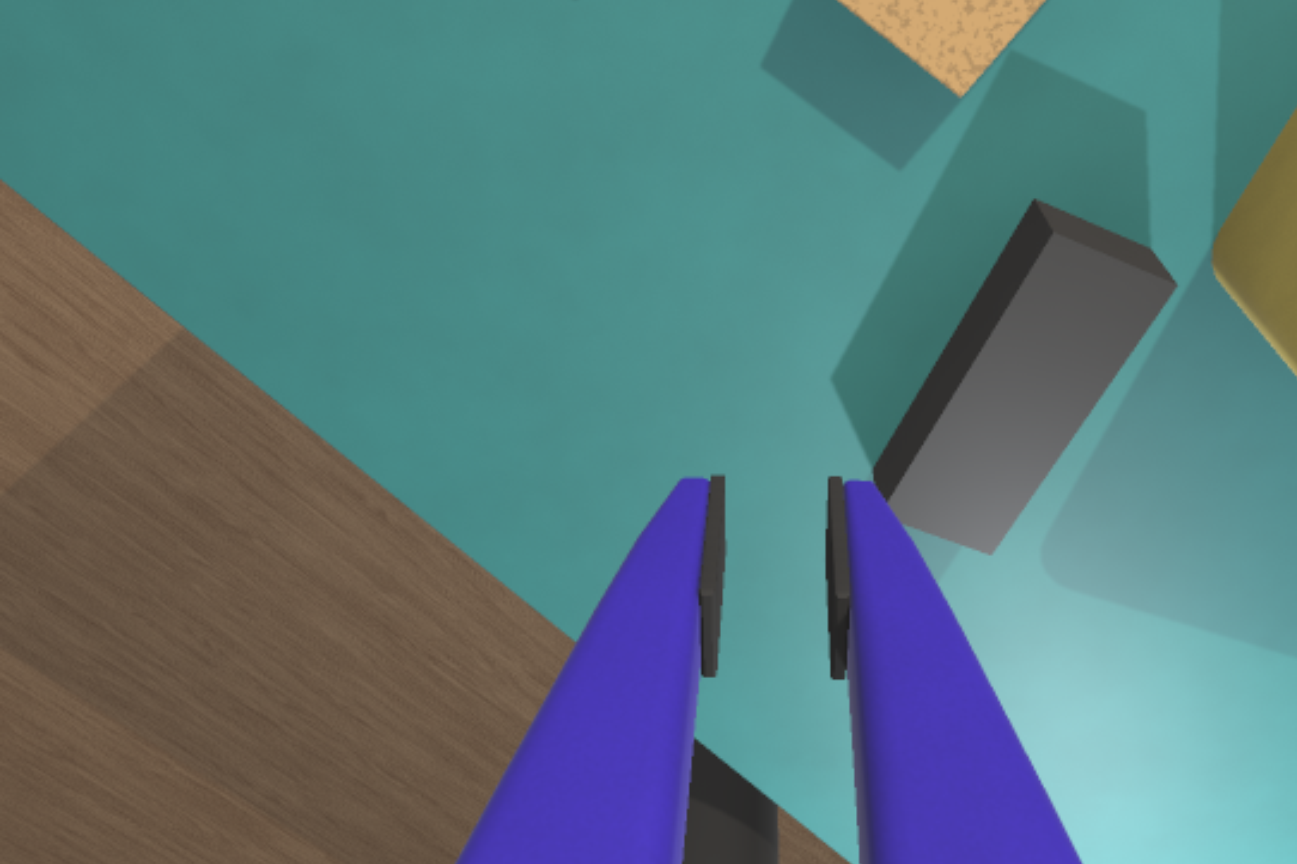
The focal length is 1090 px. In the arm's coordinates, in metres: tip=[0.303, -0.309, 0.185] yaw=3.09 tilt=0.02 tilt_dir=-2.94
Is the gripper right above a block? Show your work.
Block: at (1020, 376)
Spot straight below the gripper: (767, 97)
Offset right in the picture: about 0.093 m
Offset up in the picture: about -0.094 m
Picture right, in the arm's axes = (cos(yaw), sin(yaw)) = (cos(3.09), sin(3.09)) = (-0.999, 0.052)
Picture up, in the arm's axes = (-sin(yaw), cos(yaw)) = (-0.052, -0.999)
Move = offset right * picture right + offset up * picture up = 0.093 * (-0.999, 0.052) + (-0.094) * (-0.052, -0.999) = (-0.088, 0.099) m
New position = tip + move = (0.303, -0.309) + (-0.088, 0.099) = (0.215, -0.210) m
Length of the move = sqrt((-0.088)^2 + 0.099^2) = 0.132 m
Lined up (within 0.02 m)? 0.132 >= 0.02, so no
